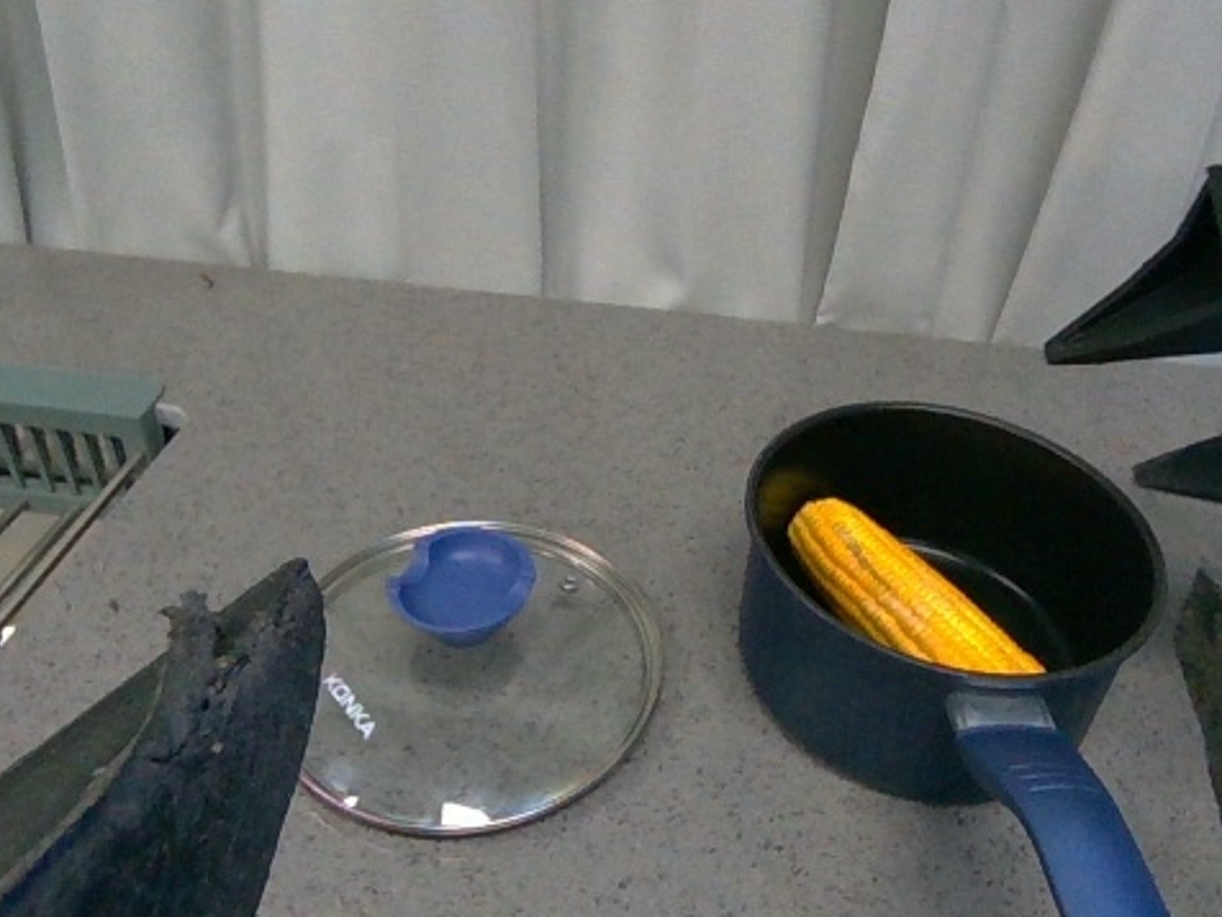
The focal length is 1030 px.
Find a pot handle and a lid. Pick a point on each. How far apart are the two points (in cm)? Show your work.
Pot handle: at (1023, 761), depth: about 31.8 cm
Lid: at (440, 735), depth: about 41.4 cm
Offset in the image plane: about 20.2 cm
Depth offset = 41.4 - 31.8 = 9.6 cm
Distance = sqrt(offset in the image plane^2 + depth offset^2) = sqrt(20.2^2 + 9.6^2) = 22.4 cm
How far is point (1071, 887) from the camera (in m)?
0.27
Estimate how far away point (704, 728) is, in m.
0.43
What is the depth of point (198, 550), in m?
0.50
